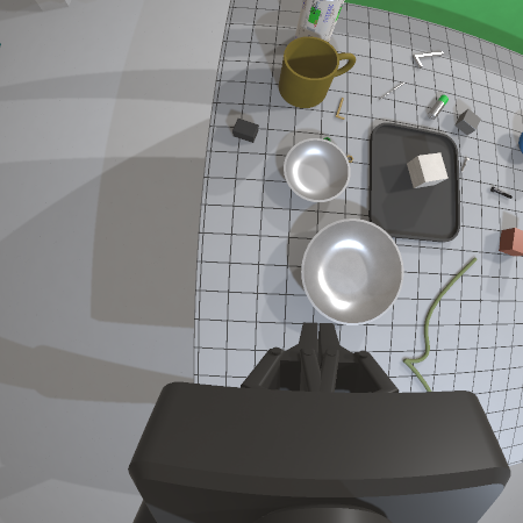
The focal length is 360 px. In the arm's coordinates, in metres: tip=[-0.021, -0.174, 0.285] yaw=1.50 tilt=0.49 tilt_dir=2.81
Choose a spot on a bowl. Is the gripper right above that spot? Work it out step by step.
Bowl: at (352, 272)
Where the gripper would land: (278, 304)
Offset right in the image ~ 0.097 m
Offset up in the image ~ 0.047 m
Image right, in the arm's axes = (cos(yaw), sin(yaw)) = (cos(1.50), sin(1.50)) = (0.071, 0.997)
Image up, in the arm's axes = (-sin(yaw), cos(yaw)) = (-0.997, 0.071)
Move = offset right * image right + offset up * image up = 0.097 * (0.071, 0.997) + 0.047 * (-0.997, 0.071) = (-0.040, 0.100) m
New position = tip + move = (-0.021, -0.174) + (-0.040, 0.100) = (-0.061, -0.074) m
Length of the move = sqrt((-0.040)**2 + 0.100**2) = 0.108 m
Lined up (within 0.02 m)? 0.108 >= 0.02, so no
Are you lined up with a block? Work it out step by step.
Block: at (245, 130)
Where the gripper would land: (278, 304)
Offset right in the image ~ -0.058 m
Offset up in the image ~ 0.226 m
Image right, in the arm's axes = (cos(yaw), sin(yaw)) = (cos(1.50), sin(1.50)) = (0.071, 0.997)
Image up, in the arm's axes = (-sin(yaw), cos(yaw)) = (-0.997, 0.071)
Move = offset right * image right + offset up * image up = -0.058 * (0.071, 0.997) + 0.226 * (-0.997, 0.071) = (-0.229, -0.042) m
New position = tip + move = (-0.021, -0.174) + (-0.229, -0.042) = (-0.250, -0.216) m
Length of the move = sqrt((-0.229)**2 + (-0.042)**2) = 0.233 m
Lined up (within 0.02 m)? 0.233 >= 0.02, so no
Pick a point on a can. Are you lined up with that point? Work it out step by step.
Can: at (320, 14)
Where the gripper would land: (278, 304)
Offset right in the image ~ 0.023 m
Offset up in the image ~ 0.377 m
Image right, in the arm's axes = (cos(yaw), sin(yaw)) = (cos(1.50), sin(1.50)) = (0.071, 0.997)
Image up, in the arm's axes = (-sin(yaw), cos(yaw)) = (-0.997, 0.071)
Move = offset right * image right + offset up * image up = 0.023 * (0.071, 0.997) + 0.377 * (-0.997, 0.071) = (-0.374, 0.050) m
New position = tip + move = (-0.021, -0.174) + (-0.374, 0.050) = (-0.395, -0.124) m
Length of the move = sqrt((-0.374)**2 + 0.050**2) = 0.377 m
Lined up (within 0.02 m)? 0.377 >= 0.02, so no
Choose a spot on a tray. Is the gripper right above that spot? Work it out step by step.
Tray: at (398, 191)
Where the gripper would land: (278, 304)
Offset right in the image ~ 0.162 m
Offset up in the image ~ 0.167 m
Image right, in the arm's axes = (cos(yaw), sin(yaw)) = (cos(1.50), sin(1.50)) = (0.071, 0.997)
Image up, in the arm's axes = (-sin(yaw), cos(yaw)) = (-0.997, 0.071)
Move = offset right * image right + offset up * image up = 0.162 * (0.071, 0.997) + 0.167 * (-0.997, 0.071) = (-0.155, 0.173) m
New position = tip + move = (-0.021, -0.174) + (-0.155, 0.173) = (-0.176, -0.001) m
Length of the move = sqrt((-0.155)**2 + 0.173**2) = 0.232 m
Lined up (within 0.02 m)? 0.232 >= 0.02, so no
